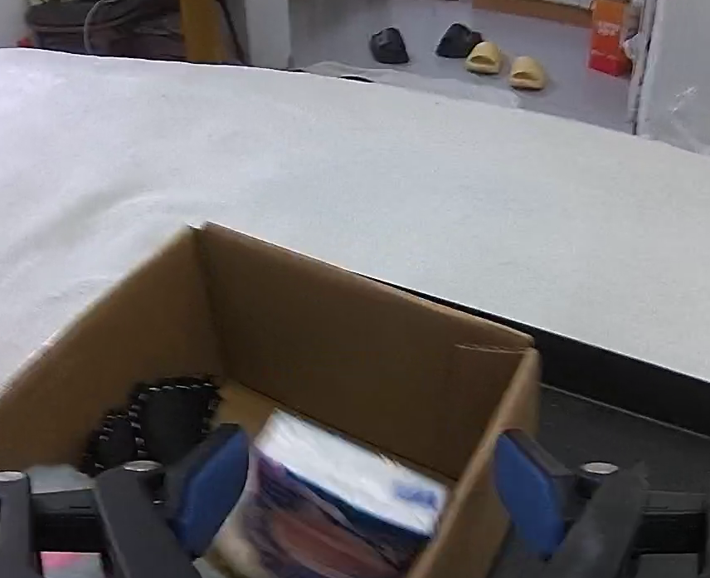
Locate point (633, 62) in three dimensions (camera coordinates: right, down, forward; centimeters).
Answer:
(91.0, -74.5, 179.1)

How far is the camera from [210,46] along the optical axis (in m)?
1.173

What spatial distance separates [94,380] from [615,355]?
23.4 centimetres

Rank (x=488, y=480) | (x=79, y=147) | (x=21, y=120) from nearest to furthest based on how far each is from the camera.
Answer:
(x=488, y=480)
(x=79, y=147)
(x=21, y=120)

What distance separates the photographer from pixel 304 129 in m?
0.569

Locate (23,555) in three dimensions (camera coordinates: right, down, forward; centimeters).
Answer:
(-4.2, 3.4, 6.6)

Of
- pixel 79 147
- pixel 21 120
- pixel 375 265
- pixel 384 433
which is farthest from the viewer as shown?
pixel 21 120

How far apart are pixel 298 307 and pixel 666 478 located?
0.618ft

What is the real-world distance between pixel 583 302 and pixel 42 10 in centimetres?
152.0

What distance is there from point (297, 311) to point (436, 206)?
0.779 feet

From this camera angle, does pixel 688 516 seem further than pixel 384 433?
No

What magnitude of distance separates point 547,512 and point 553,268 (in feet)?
1.074

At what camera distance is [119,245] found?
0.437m

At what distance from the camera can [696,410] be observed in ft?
0.872

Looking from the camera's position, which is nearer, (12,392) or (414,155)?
(12,392)

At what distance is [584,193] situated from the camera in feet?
1.554

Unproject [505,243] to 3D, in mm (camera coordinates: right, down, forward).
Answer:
(105, -32, 423)

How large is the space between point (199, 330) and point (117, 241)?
0.671 ft

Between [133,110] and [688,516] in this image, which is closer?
[688,516]

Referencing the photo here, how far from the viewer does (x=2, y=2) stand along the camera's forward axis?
130.9 cm

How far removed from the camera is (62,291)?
0.396m

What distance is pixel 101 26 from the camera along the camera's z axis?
4.047ft

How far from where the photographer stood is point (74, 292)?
396 mm
